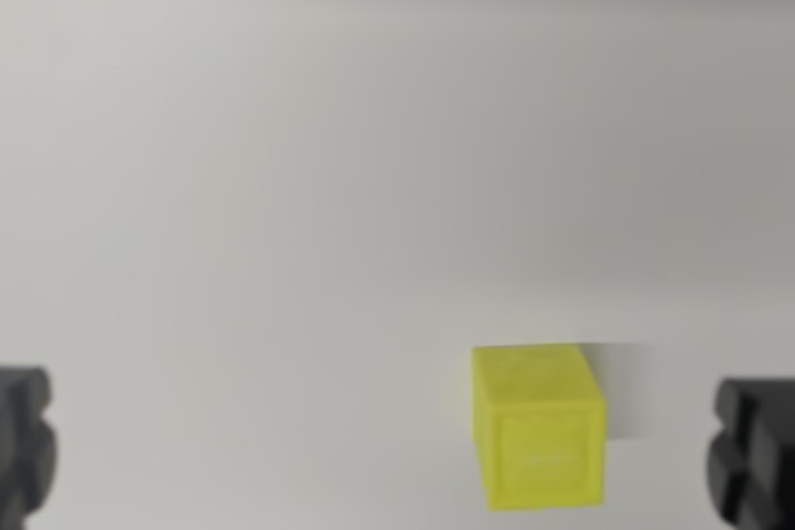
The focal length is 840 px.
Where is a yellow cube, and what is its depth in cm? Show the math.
Location: (540, 424)
Edges: (534, 344), (545, 508)
Span in pixels = √((545 − 534)² + (508 − 344)²) = 164 px
Actual span ≈ 7.6 cm
Depth = focal length × actual span / span in pixels = 840 × 7.6 / 164 = 38.9 cm
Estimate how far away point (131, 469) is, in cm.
44.4
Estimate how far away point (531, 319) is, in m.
0.426
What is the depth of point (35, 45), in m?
0.381
